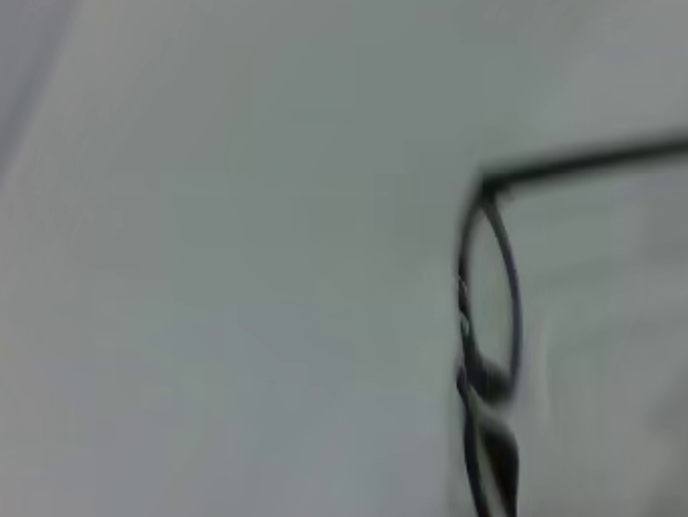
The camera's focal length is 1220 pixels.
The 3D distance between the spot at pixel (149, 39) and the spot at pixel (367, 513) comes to 29.5 centimeters.
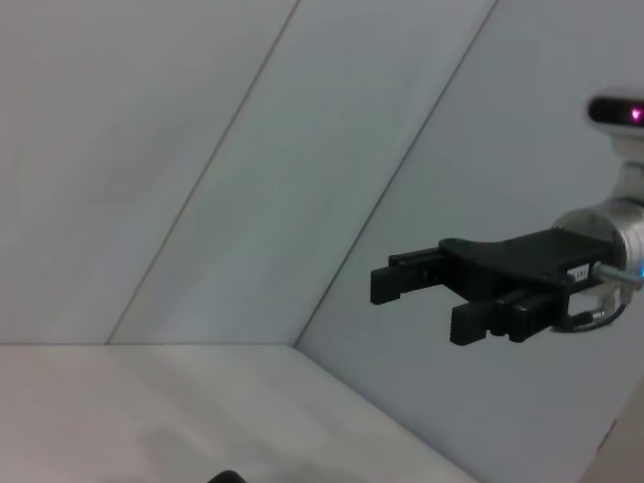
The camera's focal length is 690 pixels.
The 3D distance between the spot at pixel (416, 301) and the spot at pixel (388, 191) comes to 15.3 centimeters.
